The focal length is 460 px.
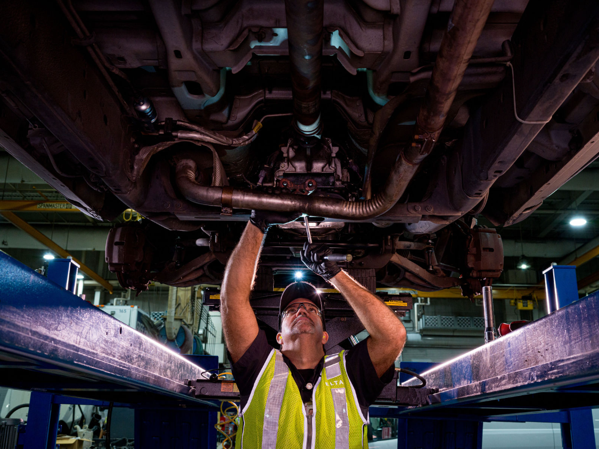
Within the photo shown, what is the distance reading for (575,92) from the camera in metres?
2.24

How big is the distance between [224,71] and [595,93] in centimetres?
187

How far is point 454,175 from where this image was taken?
117 inches

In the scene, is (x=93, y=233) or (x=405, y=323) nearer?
(x=93, y=233)

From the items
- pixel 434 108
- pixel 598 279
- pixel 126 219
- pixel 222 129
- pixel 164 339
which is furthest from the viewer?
pixel 598 279

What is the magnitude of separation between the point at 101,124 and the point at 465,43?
1766mm

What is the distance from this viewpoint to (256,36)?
7.44 ft

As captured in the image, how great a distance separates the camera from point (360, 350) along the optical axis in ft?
7.55

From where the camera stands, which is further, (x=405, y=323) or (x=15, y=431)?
(x=405, y=323)

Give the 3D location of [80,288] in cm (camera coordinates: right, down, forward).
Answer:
(-219, 64, 459)

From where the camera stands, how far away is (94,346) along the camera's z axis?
1.67m

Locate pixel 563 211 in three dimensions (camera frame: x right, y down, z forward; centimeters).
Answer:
(726, -34, 1264)

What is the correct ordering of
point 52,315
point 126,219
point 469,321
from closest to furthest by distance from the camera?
1. point 52,315
2. point 126,219
3. point 469,321

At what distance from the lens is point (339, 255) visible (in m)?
3.88

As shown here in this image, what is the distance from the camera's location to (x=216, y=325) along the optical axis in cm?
1931

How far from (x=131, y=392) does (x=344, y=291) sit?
4.91 feet

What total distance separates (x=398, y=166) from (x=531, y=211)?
4.01ft

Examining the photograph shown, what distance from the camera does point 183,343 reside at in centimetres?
1029

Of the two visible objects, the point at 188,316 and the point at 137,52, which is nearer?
the point at 137,52

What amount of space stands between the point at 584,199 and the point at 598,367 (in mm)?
12185

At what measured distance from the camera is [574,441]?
288 cm

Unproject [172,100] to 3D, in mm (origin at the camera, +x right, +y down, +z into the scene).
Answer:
(-747, -727, 2693)

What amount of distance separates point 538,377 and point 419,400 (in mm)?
1436
